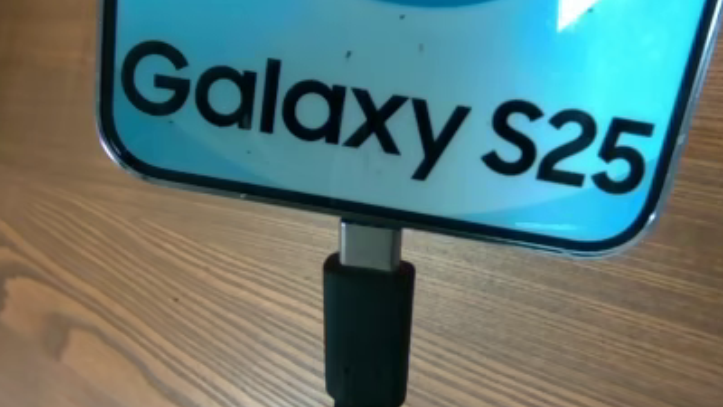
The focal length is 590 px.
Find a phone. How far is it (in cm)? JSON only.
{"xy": [400, 62], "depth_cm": 6.6}
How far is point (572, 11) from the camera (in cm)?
6.3
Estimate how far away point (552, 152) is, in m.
0.066
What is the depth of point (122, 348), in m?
0.484
